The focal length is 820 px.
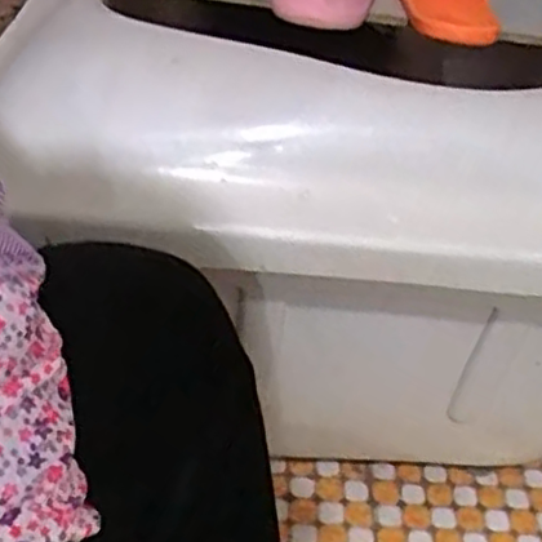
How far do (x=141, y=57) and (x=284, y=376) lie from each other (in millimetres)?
299

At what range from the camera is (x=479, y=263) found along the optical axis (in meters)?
0.54

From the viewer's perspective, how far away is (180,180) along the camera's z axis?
20.98 inches

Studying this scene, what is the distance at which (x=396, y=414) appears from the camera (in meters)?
0.78

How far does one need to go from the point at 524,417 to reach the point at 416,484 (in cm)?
20.4

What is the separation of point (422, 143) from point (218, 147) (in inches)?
5.47

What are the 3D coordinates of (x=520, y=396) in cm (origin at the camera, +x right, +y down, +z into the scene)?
(23.0, 11.6, 74.3)

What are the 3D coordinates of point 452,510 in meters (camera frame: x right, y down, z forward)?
(0.199, 0.263, 0.896)

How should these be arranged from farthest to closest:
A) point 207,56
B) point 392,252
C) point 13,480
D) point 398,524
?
point 398,524, point 207,56, point 392,252, point 13,480

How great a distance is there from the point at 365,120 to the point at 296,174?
0.209 ft

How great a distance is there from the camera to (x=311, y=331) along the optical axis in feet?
2.25

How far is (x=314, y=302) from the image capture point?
2.169 feet

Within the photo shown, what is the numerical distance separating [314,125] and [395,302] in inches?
6.77

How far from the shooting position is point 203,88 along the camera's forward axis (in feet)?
1.89

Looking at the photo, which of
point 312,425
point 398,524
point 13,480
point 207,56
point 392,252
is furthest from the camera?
point 398,524

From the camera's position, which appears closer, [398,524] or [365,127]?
[365,127]

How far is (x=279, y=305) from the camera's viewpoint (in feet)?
2.18

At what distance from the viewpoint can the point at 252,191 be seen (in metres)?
0.54

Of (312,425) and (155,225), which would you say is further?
(312,425)

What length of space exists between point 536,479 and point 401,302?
0.41 meters

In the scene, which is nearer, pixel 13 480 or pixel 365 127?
pixel 13 480

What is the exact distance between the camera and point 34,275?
351 millimetres

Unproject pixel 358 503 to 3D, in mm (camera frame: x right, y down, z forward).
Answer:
(96, 254, 898)
